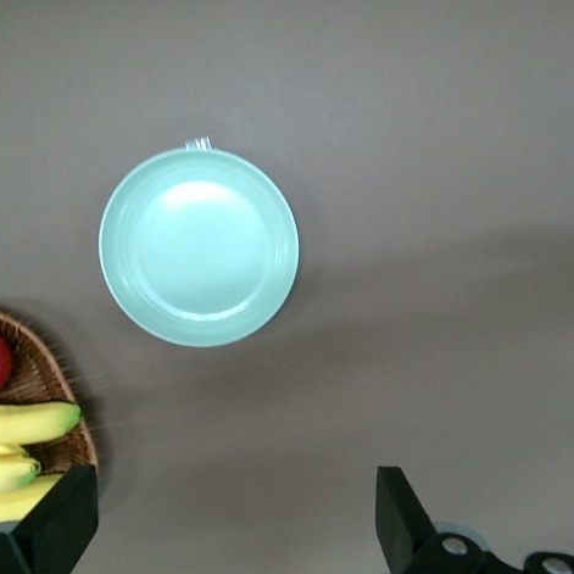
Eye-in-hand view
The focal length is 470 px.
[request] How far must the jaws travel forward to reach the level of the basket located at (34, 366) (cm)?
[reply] ~33.4 cm
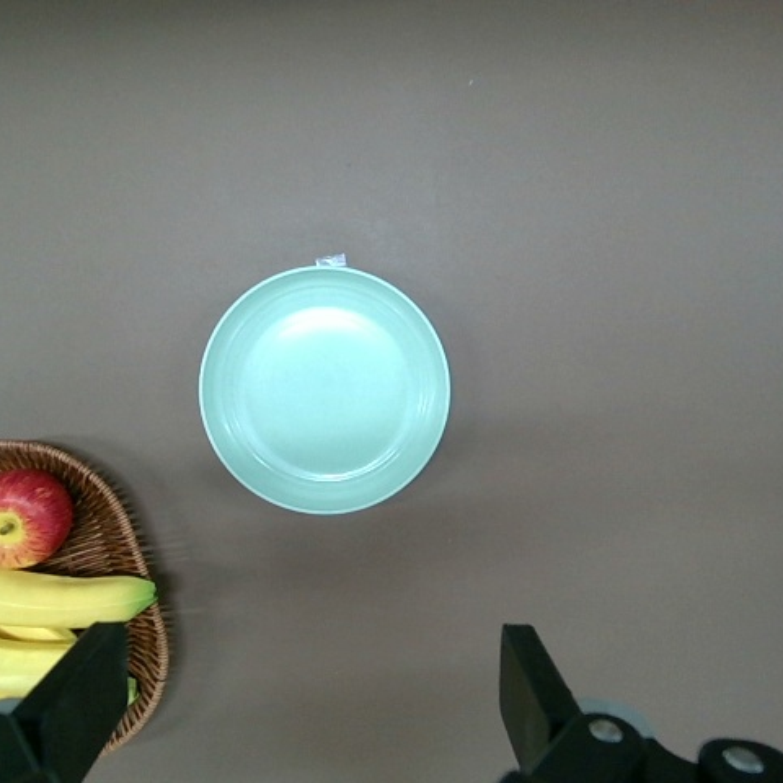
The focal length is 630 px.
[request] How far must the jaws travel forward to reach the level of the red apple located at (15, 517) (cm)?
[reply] ~29.4 cm
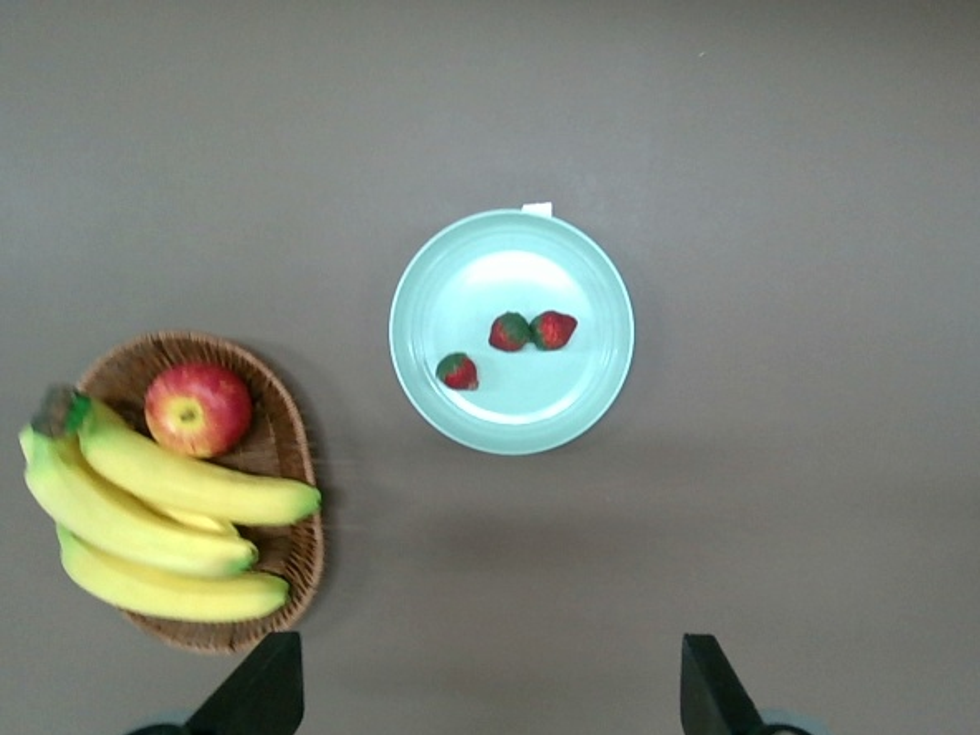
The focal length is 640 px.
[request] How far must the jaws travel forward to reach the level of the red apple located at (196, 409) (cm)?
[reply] ~32.4 cm
